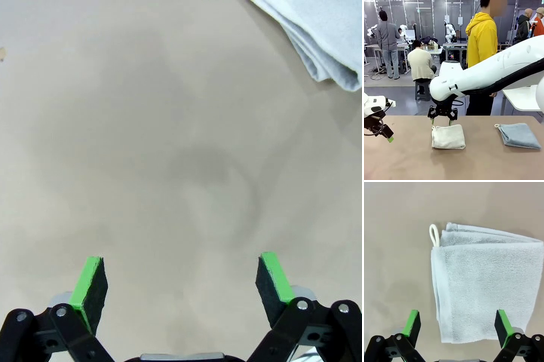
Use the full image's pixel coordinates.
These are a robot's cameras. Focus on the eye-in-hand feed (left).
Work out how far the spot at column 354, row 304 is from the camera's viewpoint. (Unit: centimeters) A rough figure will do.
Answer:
8
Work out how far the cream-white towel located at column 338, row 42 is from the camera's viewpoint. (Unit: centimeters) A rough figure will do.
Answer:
25
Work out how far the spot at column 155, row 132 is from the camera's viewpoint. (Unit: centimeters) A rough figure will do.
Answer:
25
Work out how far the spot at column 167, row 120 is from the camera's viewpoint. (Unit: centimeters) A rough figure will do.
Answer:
25
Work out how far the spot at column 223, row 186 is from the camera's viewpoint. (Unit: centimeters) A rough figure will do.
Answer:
26
